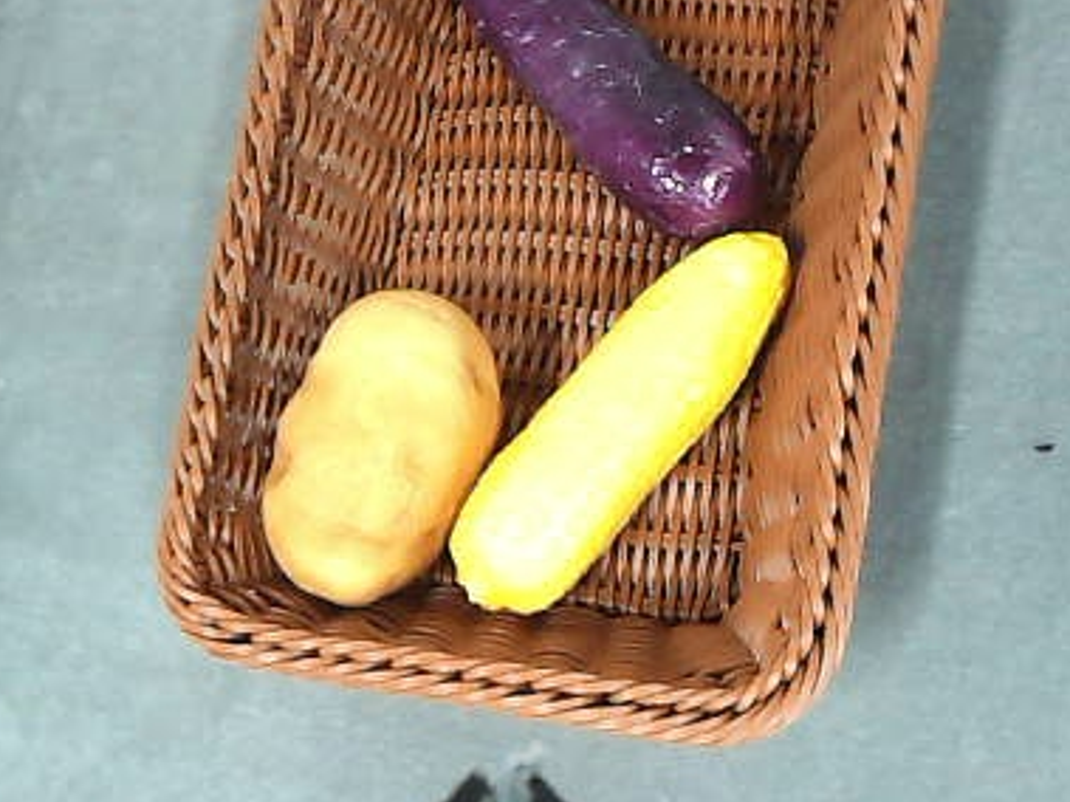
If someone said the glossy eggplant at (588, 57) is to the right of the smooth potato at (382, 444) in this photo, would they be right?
yes
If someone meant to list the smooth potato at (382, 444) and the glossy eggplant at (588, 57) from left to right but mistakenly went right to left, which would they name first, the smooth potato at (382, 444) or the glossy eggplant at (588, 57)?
the glossy eggplant
